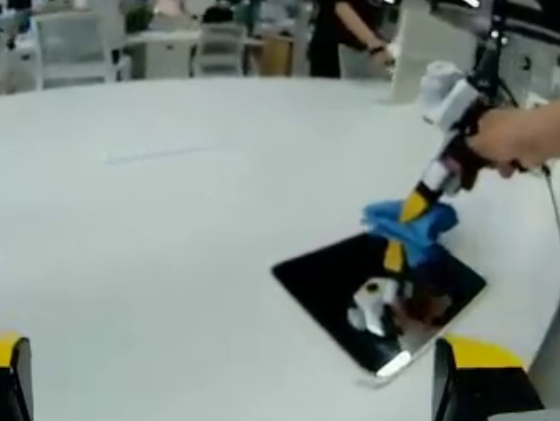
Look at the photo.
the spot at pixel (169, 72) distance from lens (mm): 2807
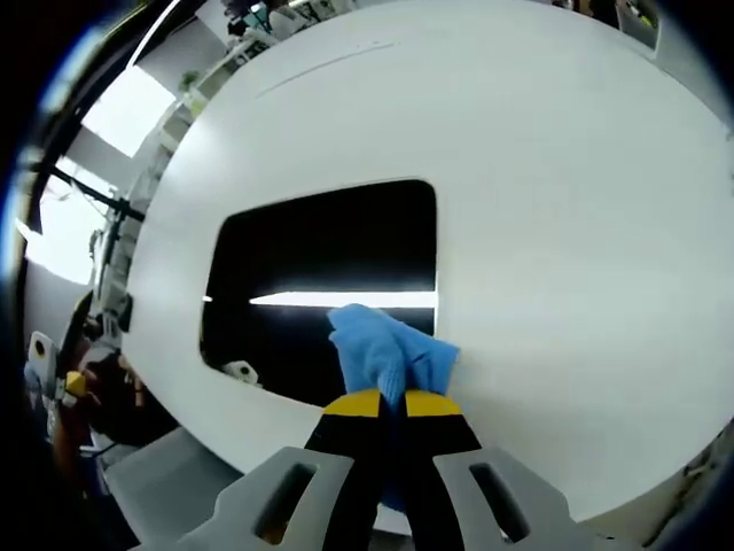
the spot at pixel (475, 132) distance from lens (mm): 160
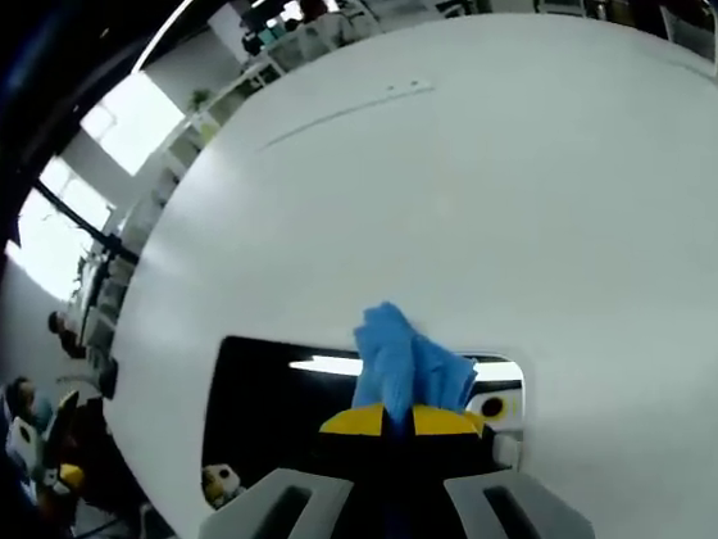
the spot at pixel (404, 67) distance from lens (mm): 360
